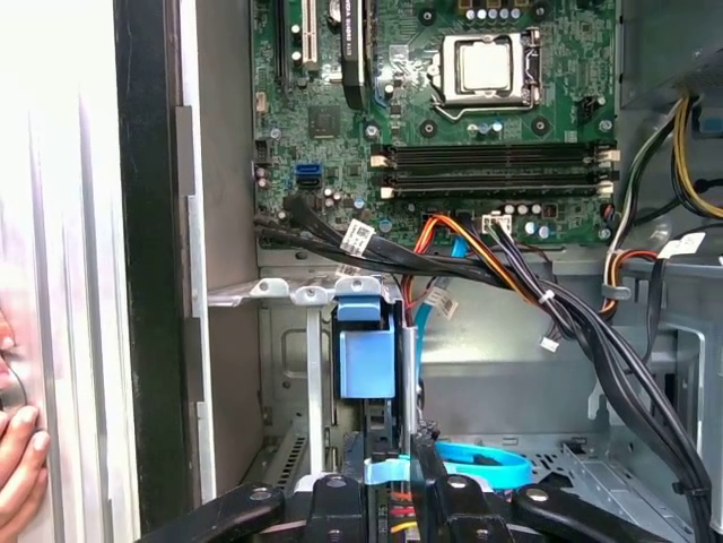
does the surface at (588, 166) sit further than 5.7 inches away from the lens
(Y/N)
Y
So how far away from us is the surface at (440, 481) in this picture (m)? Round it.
0.11 metres
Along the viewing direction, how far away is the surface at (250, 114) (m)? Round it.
0.31 metres
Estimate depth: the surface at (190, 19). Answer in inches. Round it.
6 inches
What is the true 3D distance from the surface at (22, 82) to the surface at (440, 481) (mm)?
402 millimetres
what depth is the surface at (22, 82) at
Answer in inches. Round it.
13 inches
